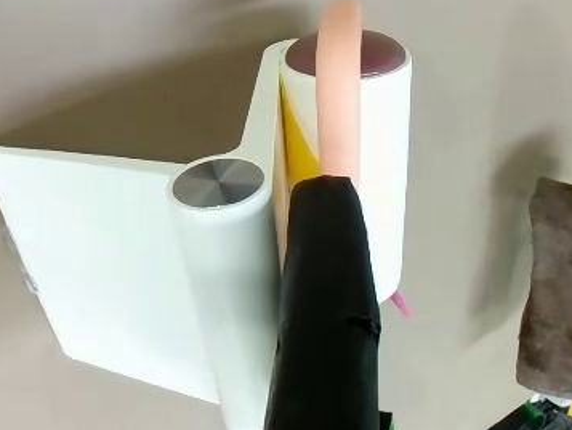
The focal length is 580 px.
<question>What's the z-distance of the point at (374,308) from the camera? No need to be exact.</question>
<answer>~12 cm</answer>
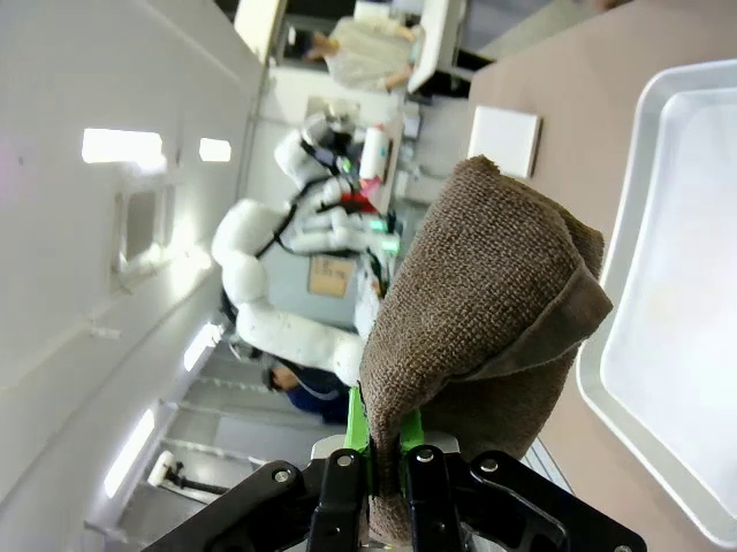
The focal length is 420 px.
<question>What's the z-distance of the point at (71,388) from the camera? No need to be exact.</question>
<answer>~209 cm</answer>
